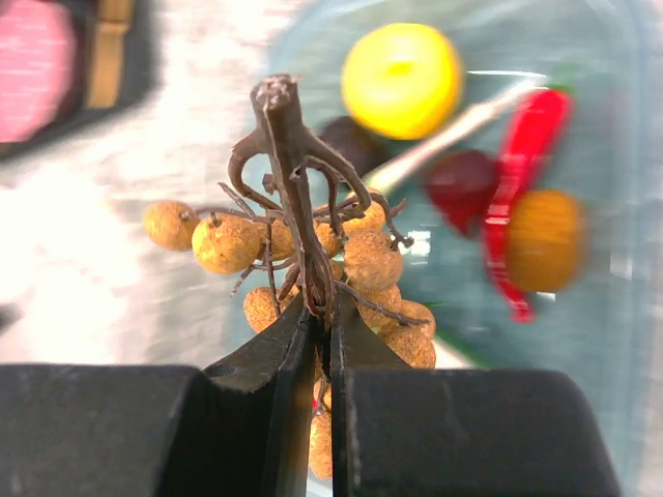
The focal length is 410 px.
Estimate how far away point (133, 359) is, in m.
0.441
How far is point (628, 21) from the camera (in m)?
0.287
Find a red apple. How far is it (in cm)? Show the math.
Location: (461, 183)
Opposite edges: (444, 214), (479, 151)
Size in pixels = √((479 − 444)² + (214 − 151)²) = 72 px
Physical size ≈ 4.8 cm
Depth = focal length × physical size / size in pixels = 410 × 4.8 / 72 = 27.3 cm
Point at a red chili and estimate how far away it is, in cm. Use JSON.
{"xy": [544, 113], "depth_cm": 27.3}
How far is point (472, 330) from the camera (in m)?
0.310
